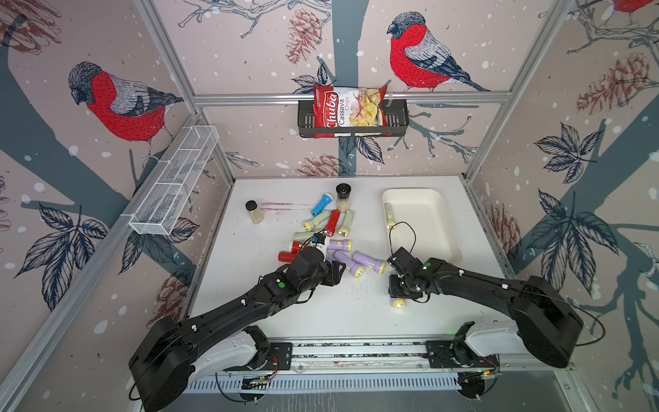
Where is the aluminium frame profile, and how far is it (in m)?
(395, 99), 0.958 m
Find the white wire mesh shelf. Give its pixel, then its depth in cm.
(156, 213), 71.1 cm
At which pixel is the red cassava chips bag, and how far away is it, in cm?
(333, 106), 88.6 cm
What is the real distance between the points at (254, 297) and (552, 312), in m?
0.571
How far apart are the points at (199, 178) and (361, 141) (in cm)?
68.0
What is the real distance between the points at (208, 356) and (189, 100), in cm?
85.4
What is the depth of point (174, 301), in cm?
85.5
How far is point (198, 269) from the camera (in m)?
0.989
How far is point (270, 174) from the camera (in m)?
1.267
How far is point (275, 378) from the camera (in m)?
0.714
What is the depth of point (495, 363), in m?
0.728
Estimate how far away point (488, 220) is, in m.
1.119
